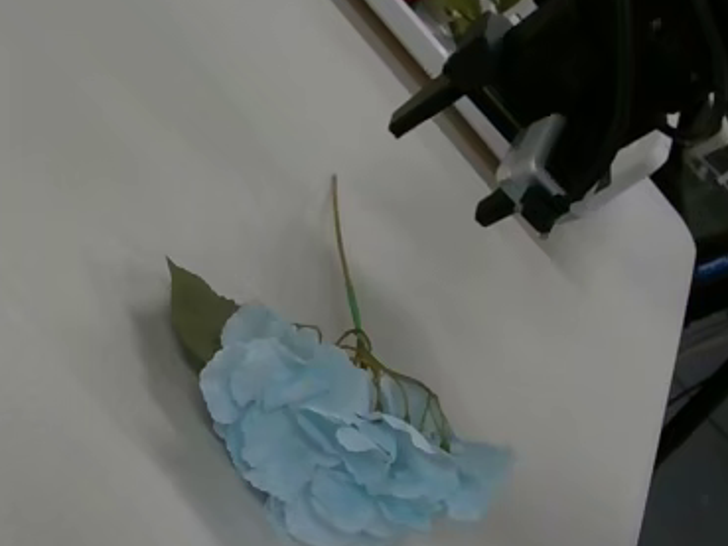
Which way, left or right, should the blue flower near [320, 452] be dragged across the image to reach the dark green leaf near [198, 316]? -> left
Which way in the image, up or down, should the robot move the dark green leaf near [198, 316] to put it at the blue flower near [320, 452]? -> down
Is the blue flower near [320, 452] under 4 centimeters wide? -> no
